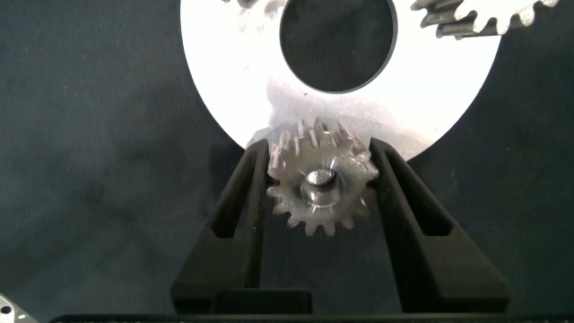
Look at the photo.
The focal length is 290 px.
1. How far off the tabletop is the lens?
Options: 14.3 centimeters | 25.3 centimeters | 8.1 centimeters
14.3 centimeters
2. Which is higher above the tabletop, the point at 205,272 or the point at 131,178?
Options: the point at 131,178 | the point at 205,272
the point at 205,272
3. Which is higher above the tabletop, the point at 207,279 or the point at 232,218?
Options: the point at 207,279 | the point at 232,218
the point at 207,279
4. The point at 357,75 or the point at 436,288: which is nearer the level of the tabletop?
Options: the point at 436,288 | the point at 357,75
the point at 357,75
